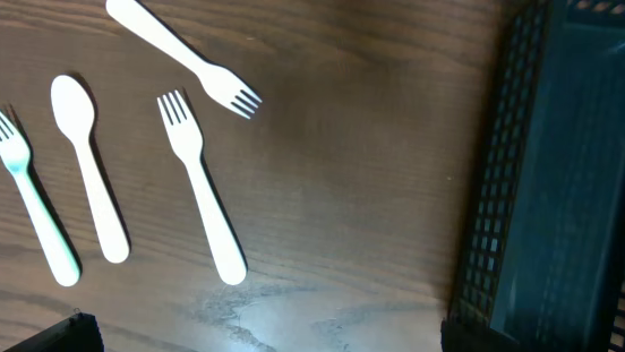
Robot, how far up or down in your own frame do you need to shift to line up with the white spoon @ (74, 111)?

0.007 m up

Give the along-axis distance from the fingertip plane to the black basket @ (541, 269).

0.156 m

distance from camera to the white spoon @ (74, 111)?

0.309 m

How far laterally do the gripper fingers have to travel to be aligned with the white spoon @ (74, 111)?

0.162 m left

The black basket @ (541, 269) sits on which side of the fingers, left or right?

right

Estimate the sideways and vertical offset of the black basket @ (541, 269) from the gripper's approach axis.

0.209 m right, 0.094 m down

